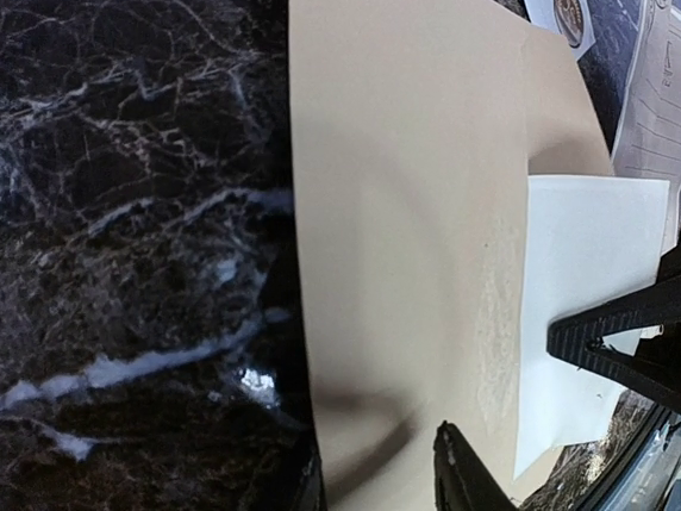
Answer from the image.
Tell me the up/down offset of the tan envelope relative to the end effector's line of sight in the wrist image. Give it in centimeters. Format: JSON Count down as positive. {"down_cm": -7.7}
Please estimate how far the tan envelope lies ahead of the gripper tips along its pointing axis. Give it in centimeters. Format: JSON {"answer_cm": 5.1}
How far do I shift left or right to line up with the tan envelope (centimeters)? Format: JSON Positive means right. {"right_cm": 1.3}
